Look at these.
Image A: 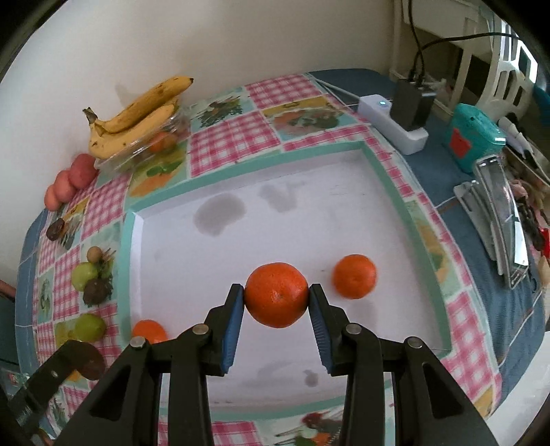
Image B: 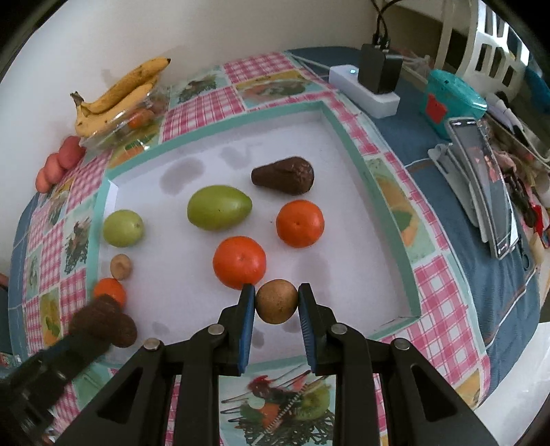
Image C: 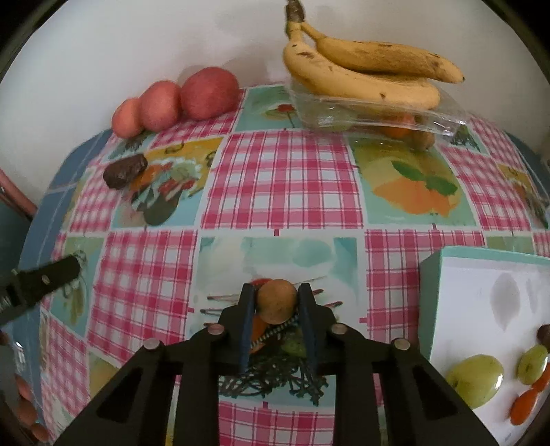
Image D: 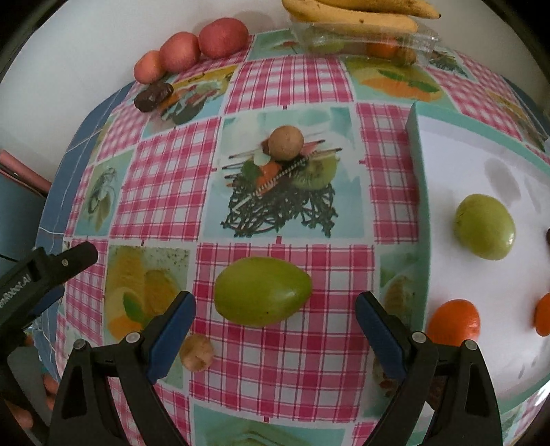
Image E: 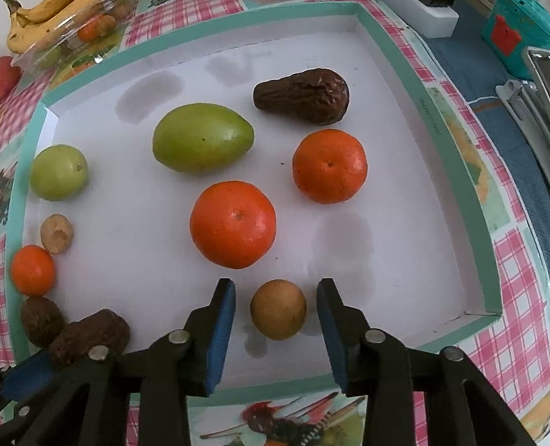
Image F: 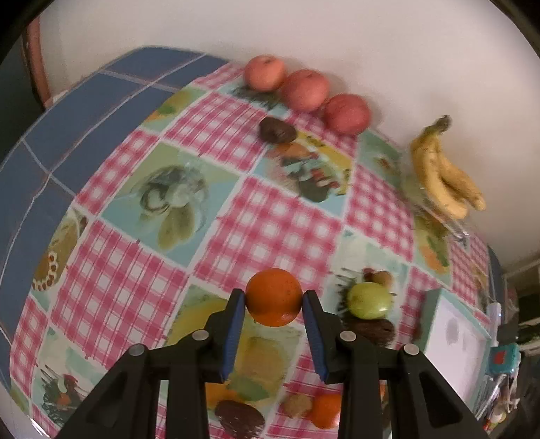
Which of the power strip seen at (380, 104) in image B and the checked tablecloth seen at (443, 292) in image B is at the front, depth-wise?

the checked tablecloth

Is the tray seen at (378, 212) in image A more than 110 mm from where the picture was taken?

yes

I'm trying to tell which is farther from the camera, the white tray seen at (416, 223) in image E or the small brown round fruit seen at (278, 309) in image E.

the white tray

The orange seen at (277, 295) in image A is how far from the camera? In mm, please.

109 mm

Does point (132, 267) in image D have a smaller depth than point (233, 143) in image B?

yes

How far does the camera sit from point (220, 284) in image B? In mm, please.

168 mm

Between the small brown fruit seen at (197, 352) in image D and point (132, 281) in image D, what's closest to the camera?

the small brown fruit seen at (197, 352) in image D

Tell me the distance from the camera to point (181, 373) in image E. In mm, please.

64 mm

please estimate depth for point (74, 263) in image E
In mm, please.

144 mm

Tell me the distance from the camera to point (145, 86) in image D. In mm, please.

274 mm

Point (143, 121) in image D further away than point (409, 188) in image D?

yes

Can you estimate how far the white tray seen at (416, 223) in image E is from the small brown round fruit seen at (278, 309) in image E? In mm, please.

87 mm

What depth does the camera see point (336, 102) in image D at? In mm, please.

153 mm

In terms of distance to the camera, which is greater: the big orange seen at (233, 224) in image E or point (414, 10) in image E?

point (414, 10) in image E

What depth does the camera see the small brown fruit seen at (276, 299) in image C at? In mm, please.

112 mm

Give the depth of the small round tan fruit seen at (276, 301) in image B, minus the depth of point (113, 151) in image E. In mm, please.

-52 mm

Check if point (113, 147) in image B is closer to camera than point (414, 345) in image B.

no

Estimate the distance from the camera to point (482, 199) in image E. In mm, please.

135 mm

